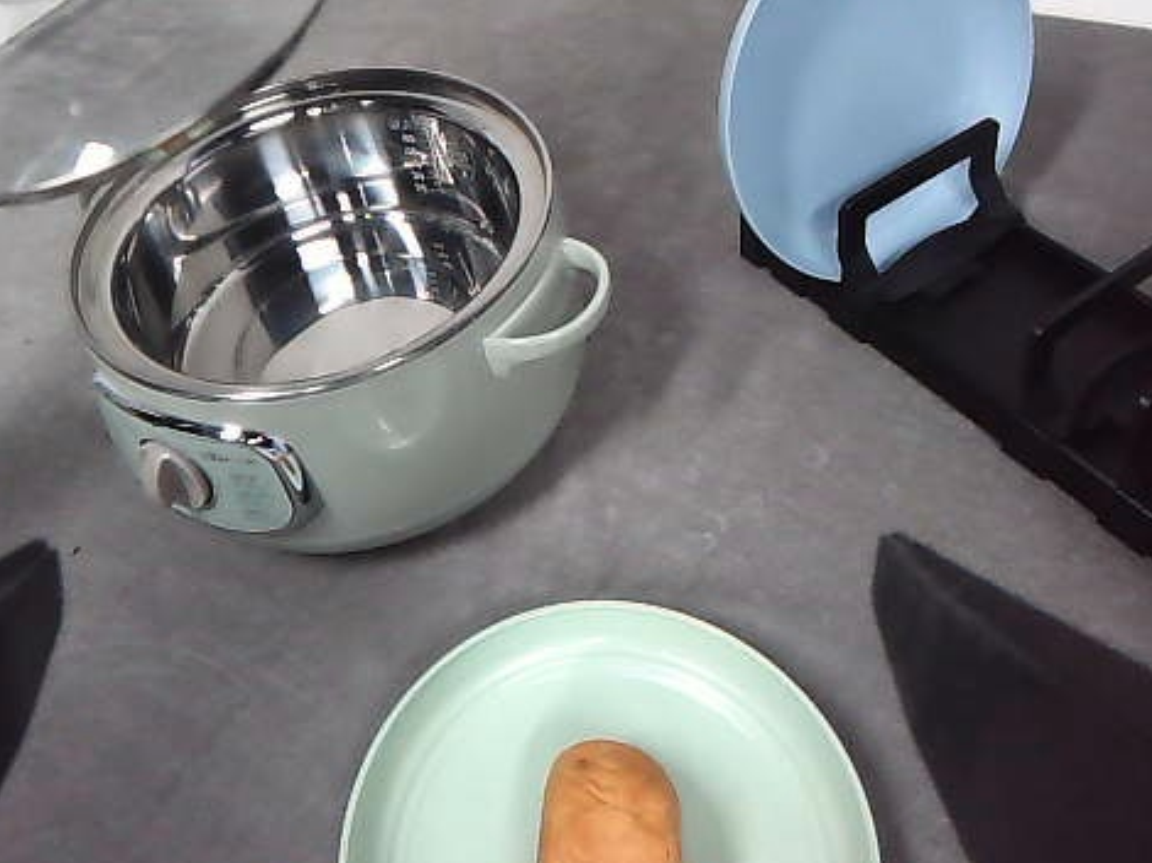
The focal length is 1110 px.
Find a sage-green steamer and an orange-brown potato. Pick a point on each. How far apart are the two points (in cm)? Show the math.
Sage-green steamer: at (378, 440), depth ≈ 47.6 cm
Orange-brown potato: at (616, 822), depth ≈ 39.9 cm
Difference in the image plane ≈ 15.7 cm
Depth difference = 47.6 - 39.9 = 7.7 cm
Straight-line distance = √(difference in the image plane² + depth difference²) = √(15.7² + 7.7²) = 17.5 cm
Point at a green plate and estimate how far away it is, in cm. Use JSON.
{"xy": [442, 780], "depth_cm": 45.9}
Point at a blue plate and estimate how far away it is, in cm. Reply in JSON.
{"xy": [876, 28], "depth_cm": 58.2}
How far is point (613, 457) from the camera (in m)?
0.568
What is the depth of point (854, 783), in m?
0.417
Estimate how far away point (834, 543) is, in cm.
51.4
